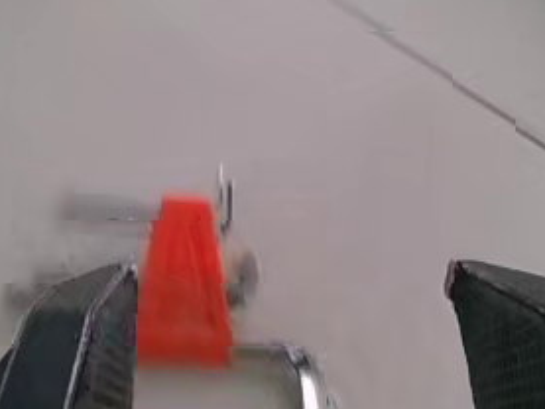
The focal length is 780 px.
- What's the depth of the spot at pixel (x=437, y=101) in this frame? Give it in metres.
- ~0.316 metres.
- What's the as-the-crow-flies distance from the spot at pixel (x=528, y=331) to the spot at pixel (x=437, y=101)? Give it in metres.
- ~0.245 metres.
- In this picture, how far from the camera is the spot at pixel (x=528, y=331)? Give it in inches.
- ~3.1 inches.
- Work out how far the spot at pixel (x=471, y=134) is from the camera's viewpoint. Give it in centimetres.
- ~30.7 centimetres.
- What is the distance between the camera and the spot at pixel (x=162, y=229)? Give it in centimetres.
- ~21.0 centimetres.
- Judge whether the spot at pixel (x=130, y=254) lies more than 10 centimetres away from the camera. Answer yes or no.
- Yes.
